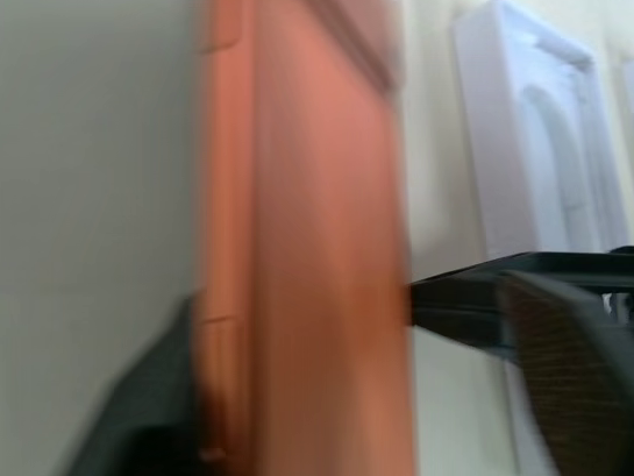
Judging by eye, the surface at [0, 378] is 3.4 inches from the camera.
The distance separating the surface at [527, 186] and the surface at [419, 92] is roughly 2.4 inches.
From the lens, the surface at [568, 214] is about 9.5 inches away.
